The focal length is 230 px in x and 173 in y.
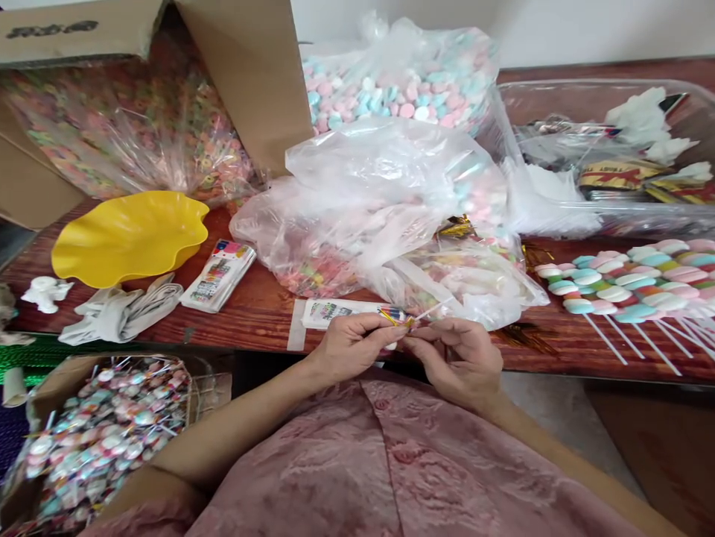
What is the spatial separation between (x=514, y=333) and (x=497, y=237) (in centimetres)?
19.5

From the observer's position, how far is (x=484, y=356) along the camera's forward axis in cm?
23.2

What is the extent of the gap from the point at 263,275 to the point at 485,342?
0.331 metres

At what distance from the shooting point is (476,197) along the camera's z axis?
0.424 metres

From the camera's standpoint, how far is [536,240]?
472mm

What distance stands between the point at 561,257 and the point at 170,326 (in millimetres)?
674

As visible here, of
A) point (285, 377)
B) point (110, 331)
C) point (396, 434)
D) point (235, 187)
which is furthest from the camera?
point (235, 187)

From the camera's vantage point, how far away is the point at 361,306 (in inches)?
14.47

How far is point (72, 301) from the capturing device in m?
0.352

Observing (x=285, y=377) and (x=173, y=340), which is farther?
(x=173, y=340)

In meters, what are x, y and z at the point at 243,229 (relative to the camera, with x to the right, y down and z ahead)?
(-0.168, -0.076, 0.321)

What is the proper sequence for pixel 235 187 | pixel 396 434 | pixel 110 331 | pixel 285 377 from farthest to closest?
pixel 235 187, pixel 110 331, pixel 285 377, pixel 396 434

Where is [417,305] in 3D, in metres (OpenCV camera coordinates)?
(0.084, 0.072, 0.358)

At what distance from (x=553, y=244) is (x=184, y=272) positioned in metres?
0.670

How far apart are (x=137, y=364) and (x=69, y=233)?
543 mm

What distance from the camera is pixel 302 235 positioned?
13.00 inches

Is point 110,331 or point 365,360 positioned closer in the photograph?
point 365,360

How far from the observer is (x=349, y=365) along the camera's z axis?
23.0 cm

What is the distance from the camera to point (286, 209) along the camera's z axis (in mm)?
314

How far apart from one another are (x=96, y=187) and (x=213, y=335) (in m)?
0.484

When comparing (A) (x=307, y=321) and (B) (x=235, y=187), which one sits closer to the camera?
(A) (x=307, y=321)

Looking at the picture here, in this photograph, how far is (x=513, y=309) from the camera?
0.326m

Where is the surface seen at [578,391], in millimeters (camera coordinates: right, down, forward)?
(756, 569, 943)
